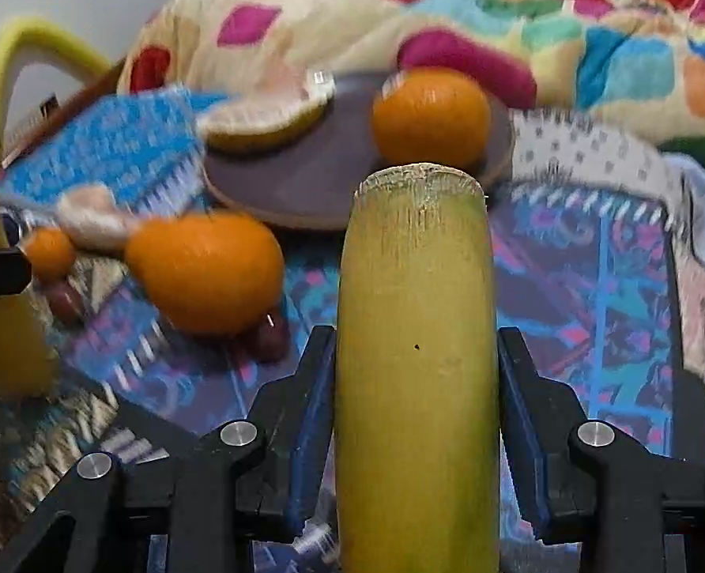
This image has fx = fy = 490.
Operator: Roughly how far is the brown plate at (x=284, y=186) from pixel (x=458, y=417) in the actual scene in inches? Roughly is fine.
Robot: 8
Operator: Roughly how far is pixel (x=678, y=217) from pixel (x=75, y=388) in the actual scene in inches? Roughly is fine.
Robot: 13
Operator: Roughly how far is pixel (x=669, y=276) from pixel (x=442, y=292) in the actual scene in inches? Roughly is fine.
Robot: 7
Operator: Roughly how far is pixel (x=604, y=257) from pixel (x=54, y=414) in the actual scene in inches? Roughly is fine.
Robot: 11
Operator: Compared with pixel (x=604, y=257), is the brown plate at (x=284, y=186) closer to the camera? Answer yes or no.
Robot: no
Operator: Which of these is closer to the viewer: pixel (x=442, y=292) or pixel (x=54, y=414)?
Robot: pixel (x=442, y=292)
